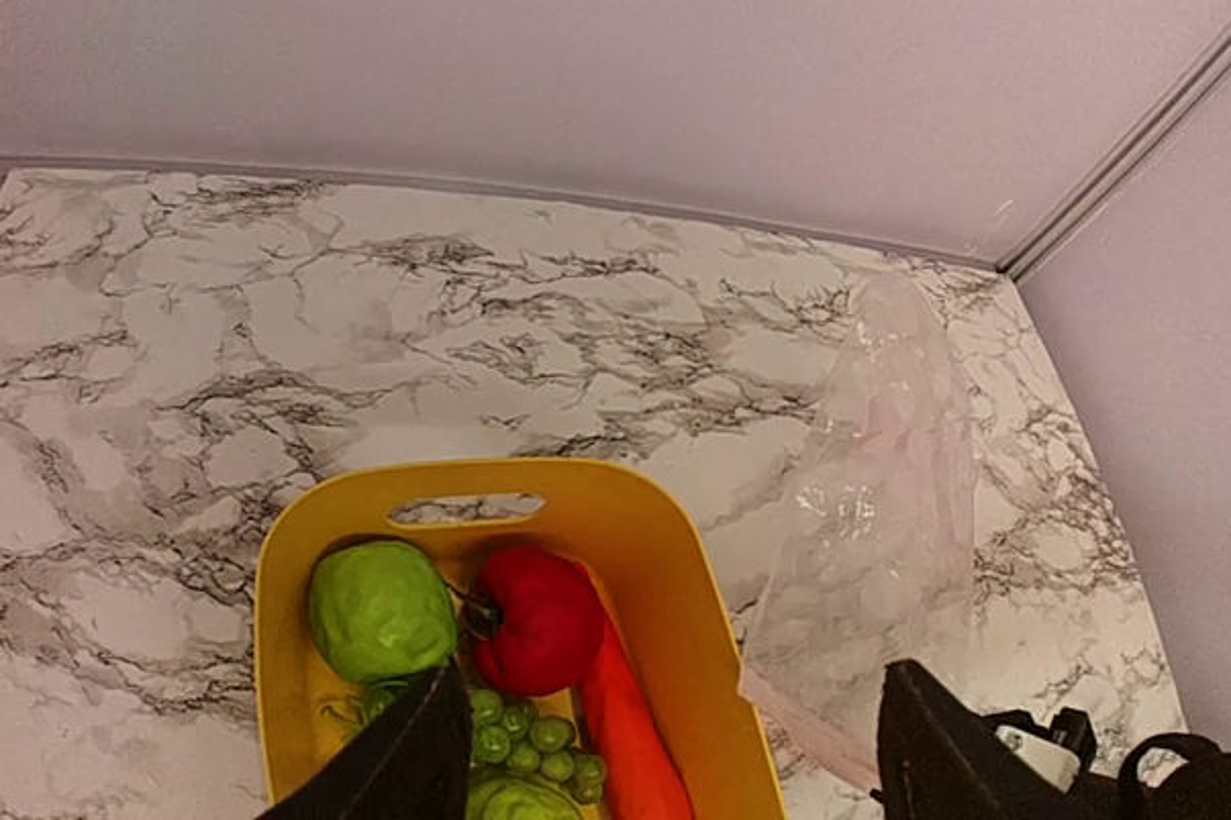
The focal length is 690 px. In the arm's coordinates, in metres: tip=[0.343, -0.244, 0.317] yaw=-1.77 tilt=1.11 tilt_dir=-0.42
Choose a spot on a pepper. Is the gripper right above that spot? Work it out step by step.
Pepper: pixel (537, 621)
Spot straight below the gripper: (455, 751)
Error right in the image ≈ 0.027 m
Error up in the image ≈ 0.067 m
Image right, in the arm's axes = (cos(yaw), sin(yaw)) = (cos(-1.77), sin(-1.77)) = (-0.198, -0.980)
Image up, in the arm's axes = (-sin(yaw), cos(yaw)) = (0.980, -0.198)
Move = error right × image right + error up × image up = 0.027 × (-0.198, -0.980) + 0.067 × (0.980, -0.198) = (0.060, -0.040) m
New position = tip + move = (0.343, -0.244) + (0.060, -0.040) = (0.403, -0.284) m
Distance to move = √(0.060² + (-0.040)²) = 0.072 m
Lined up (within 0.02 m)? 0.072 ≥ 0.02, so no
